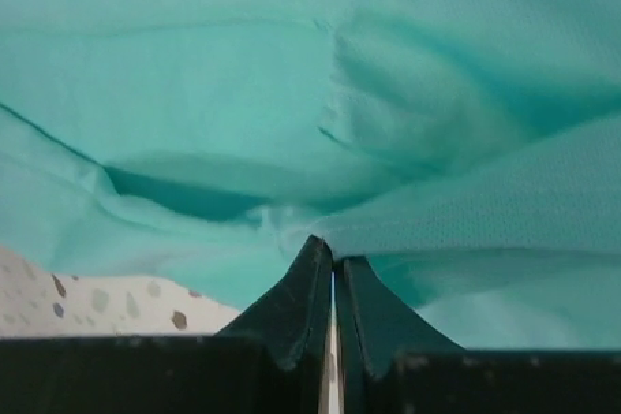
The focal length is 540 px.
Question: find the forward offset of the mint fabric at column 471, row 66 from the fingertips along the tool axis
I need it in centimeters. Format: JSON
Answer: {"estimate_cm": 7.0}

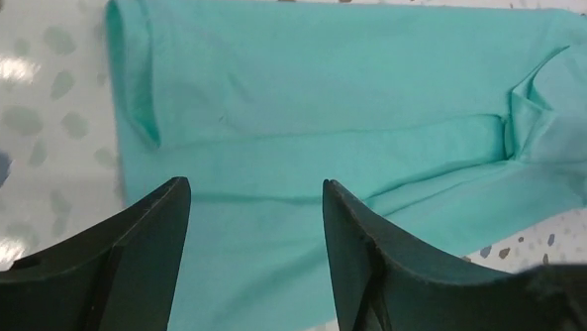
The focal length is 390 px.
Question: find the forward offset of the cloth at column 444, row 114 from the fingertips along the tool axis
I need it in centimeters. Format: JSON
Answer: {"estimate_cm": 16.6}

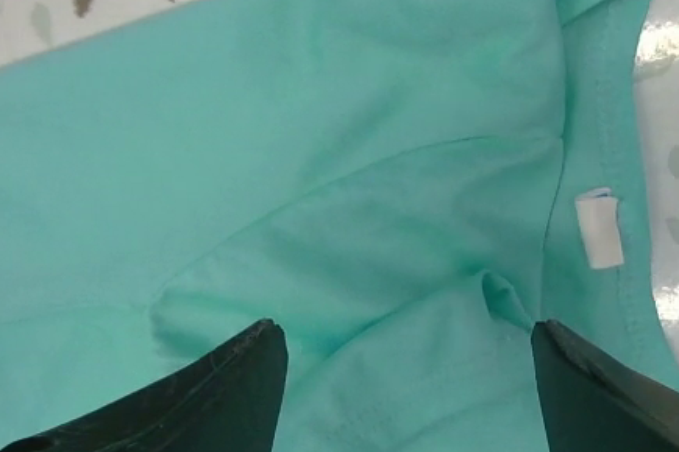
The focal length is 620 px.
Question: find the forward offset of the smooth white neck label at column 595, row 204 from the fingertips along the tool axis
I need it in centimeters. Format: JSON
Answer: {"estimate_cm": 7.8}

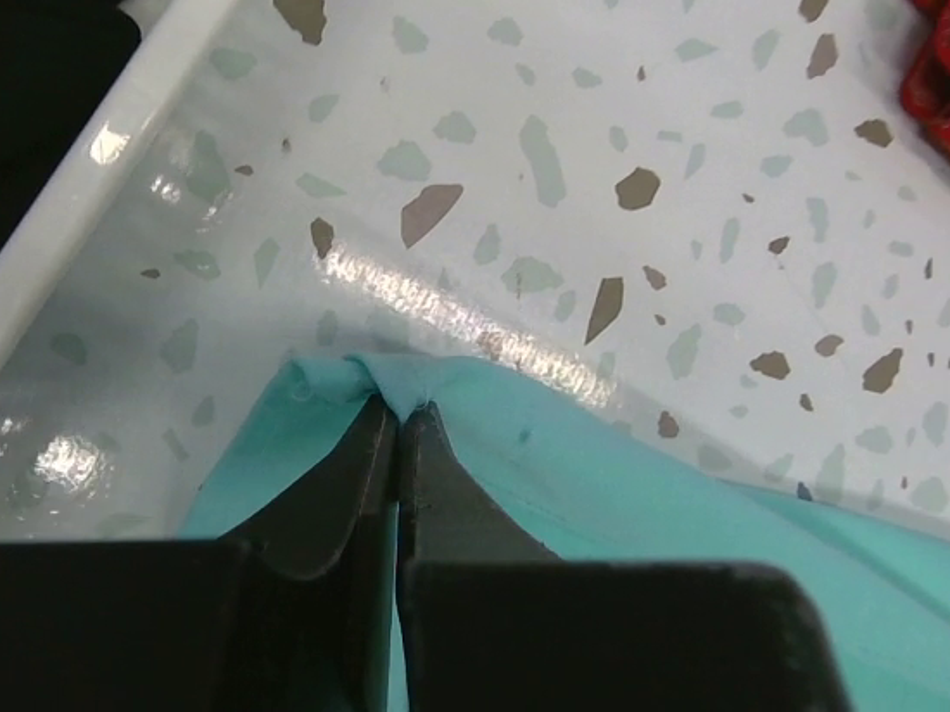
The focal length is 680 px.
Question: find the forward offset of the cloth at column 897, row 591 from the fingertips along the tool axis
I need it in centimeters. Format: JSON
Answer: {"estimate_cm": 1.1}

